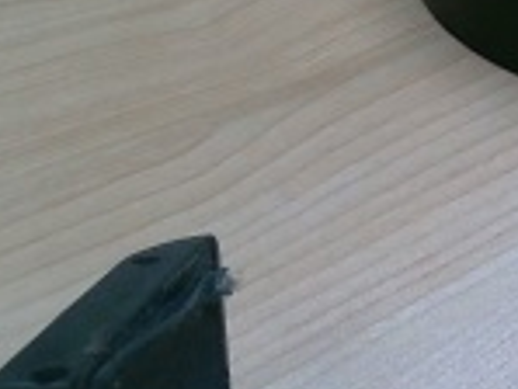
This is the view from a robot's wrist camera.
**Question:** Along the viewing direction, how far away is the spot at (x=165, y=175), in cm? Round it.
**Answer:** 20 cm.

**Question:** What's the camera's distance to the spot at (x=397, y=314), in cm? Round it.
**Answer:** 16 cm.

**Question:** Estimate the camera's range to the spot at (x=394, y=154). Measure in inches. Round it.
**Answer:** 8 in.

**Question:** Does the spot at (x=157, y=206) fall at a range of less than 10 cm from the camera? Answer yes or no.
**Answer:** No.

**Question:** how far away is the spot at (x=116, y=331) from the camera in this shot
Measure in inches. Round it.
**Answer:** 3 in.

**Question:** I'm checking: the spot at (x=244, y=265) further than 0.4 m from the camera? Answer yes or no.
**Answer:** No.

